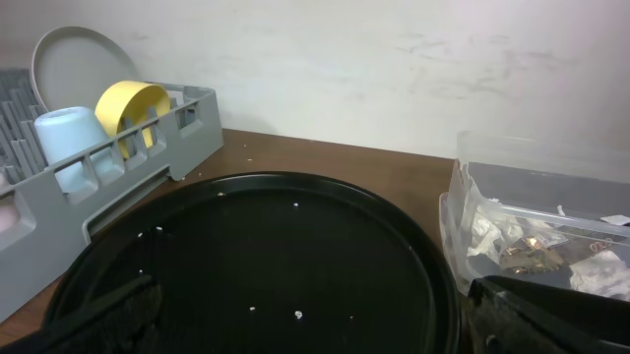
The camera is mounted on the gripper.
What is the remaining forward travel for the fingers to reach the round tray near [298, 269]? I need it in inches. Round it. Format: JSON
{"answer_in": 7}

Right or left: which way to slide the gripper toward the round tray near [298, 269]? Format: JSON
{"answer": "left"}

